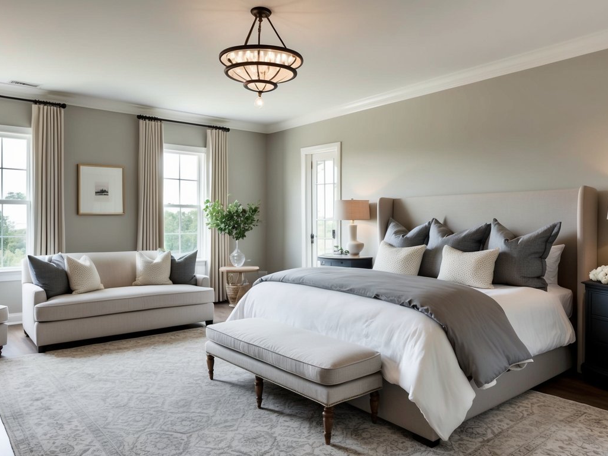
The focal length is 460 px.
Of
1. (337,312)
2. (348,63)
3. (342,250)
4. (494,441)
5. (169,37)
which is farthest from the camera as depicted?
(342,250)

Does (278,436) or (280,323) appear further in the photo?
(280,323)

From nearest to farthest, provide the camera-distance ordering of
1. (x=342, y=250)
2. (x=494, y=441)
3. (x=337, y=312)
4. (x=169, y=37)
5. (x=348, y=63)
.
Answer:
(x=494, y=441) < (x=337, y=312) < (x=169, y=37) < (x=348, y=63) < (x=342, y=250)

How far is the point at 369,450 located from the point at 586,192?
8.81 feet

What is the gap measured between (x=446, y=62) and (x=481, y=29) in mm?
764

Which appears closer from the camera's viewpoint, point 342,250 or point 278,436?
point 278,436

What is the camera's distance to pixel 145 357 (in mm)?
3983

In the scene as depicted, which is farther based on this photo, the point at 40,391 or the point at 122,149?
the point at 122,149

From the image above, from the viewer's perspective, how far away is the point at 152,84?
4.98 meters

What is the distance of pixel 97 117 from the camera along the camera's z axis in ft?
18.5

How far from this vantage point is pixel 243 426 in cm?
268

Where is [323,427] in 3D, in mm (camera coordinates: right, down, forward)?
(109, 1162, 2672)

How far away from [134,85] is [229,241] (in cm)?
267

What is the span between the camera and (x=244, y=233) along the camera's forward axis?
21.3 ft

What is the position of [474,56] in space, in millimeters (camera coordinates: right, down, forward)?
(1554, -1567, 4268)

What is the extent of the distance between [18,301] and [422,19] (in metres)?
5.10

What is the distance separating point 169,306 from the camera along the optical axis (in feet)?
15.9

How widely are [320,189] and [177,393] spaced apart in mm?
3980

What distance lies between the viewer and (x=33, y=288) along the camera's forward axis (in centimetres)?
430

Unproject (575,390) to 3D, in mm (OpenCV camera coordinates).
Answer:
(1937, 1169, 3385)

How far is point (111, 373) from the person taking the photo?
3554 mm

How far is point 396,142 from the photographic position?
17.9 ft

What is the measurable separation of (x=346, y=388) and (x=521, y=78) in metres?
3.42
